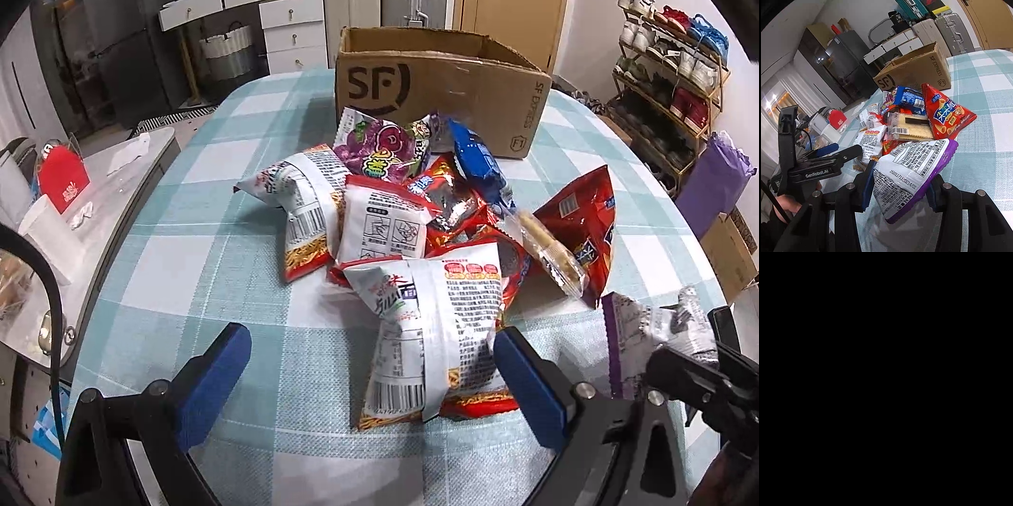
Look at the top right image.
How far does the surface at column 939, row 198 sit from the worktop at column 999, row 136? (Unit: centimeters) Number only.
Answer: 15.6
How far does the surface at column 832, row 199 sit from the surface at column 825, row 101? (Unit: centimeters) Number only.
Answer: 399.6
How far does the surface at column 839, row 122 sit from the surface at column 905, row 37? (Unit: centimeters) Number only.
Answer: 177.4
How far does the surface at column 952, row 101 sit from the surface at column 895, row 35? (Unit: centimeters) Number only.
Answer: 216.2
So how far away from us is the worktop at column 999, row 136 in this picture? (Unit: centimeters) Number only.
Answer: 12.2
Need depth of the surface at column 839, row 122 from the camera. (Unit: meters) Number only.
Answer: 1.021
